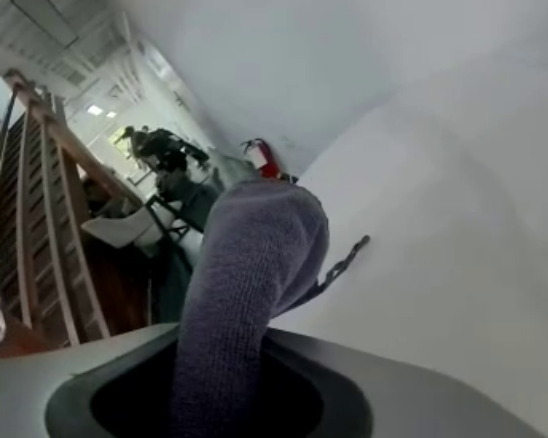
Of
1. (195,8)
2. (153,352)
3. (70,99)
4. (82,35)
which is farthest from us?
(70,99)

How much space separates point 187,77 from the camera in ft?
6.268

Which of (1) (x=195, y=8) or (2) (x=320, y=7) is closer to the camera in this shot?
(2) (x=320, y=7)

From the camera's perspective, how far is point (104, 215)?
162.7 centimetres

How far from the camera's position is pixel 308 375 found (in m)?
0.069

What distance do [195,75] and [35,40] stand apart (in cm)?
196.1

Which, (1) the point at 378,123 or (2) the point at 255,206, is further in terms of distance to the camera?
(1) the point at 378,123

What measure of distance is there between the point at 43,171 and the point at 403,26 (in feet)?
6.379

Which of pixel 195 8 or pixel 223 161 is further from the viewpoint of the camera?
pixel 223 161

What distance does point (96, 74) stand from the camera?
286.4 cm

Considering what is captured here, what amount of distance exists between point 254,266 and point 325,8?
719 millimetres

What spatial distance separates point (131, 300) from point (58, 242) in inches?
25.88

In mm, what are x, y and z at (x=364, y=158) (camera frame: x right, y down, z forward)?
(98, -64, 258)

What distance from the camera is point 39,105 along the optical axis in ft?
4.819

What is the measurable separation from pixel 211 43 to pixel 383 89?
102.1 centimetres

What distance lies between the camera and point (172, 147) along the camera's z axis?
10.131 feet

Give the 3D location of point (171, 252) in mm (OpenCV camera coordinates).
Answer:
(-859, 294, 1905)

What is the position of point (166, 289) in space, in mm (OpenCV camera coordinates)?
(-820, 563, 1719)

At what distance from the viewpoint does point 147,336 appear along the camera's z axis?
78 mm

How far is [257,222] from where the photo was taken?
0.339ft

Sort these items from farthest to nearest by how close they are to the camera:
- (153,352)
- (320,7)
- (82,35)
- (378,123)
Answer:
(82,35) → (320,7) → (378,123) → (153,352)

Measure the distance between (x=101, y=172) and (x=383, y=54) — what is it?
2.525m

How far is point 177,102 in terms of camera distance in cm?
309.2
